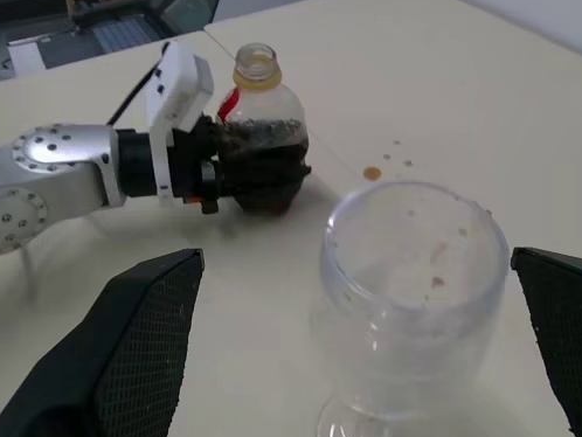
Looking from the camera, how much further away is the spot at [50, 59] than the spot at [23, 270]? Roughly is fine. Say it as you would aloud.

twenty-three inches

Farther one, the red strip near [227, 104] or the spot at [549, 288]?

the red strip near [227, 104]

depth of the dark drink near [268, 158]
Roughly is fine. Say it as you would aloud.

fourteen inches

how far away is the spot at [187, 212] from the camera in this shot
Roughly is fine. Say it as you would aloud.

sixteen inches

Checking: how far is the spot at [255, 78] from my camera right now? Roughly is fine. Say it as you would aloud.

thirteen inches

